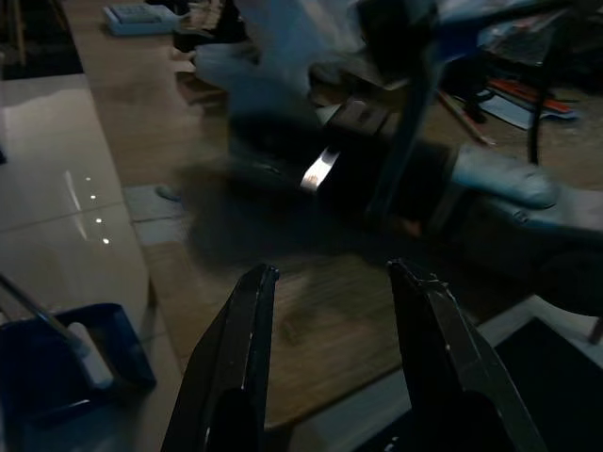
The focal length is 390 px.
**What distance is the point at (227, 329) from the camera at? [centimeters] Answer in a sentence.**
It's about 7.7 cm away.

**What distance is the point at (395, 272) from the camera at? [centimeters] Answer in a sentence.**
It's about 10.4 cm away.

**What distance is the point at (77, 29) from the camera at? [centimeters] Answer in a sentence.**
It's about 42.3 cm away.

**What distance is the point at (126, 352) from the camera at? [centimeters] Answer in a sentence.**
It's about 84.1 cm away.

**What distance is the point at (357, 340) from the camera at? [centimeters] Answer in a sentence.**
It's about 17.9 cm away.

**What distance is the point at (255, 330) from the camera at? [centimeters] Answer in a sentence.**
It's about 7.8 cm away.

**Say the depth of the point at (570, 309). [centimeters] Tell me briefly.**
20.1 cm.

